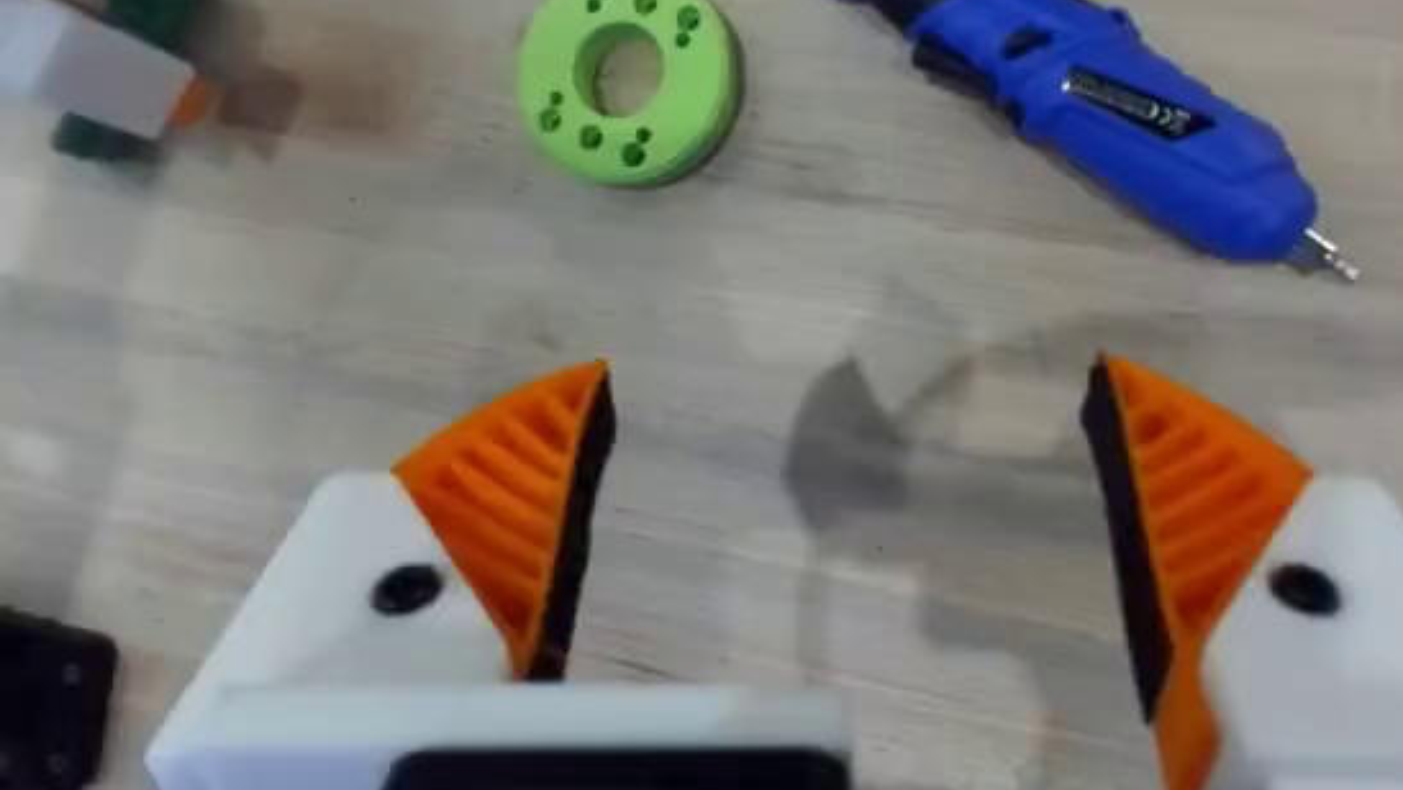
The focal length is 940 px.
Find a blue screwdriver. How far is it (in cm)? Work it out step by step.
Location: (1045, 52)
Edges: (1058, 151), (1138, 29)
Size in pixels = √((1138 − 1058)² + (151 − 29)²) = 146 px
Physical size ≈ 5.0 cm
Depth = focal length × physical size / size in pixels = 940 × 5.0 / 146 = 32.2 cm
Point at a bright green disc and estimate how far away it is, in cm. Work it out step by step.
Location: (624, 1)
Edges: (519, 74), (737, 74)
Size in pixels = 737 − 519 = 218 px
Physical size ≈ 8.9 cm
Depth = focal length × physical size / size in pixels = 940 × 8.9 / 218 = 38.4 cm
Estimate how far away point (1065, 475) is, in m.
0.361
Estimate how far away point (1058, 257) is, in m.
0.363
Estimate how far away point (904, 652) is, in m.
0.369
